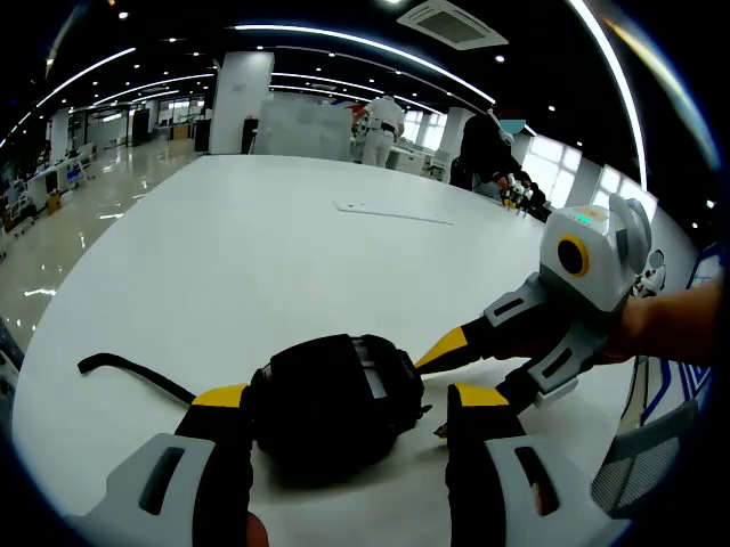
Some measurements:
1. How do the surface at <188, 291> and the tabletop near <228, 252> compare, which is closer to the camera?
the surface at <188, 291>
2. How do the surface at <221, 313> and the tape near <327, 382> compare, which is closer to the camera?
the tape near <327, 382>
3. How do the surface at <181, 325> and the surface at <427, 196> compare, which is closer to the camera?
the surface at <181, 325>
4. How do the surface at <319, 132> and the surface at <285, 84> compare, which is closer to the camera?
the surface at <319, 132>
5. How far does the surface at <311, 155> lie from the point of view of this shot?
0.964 m
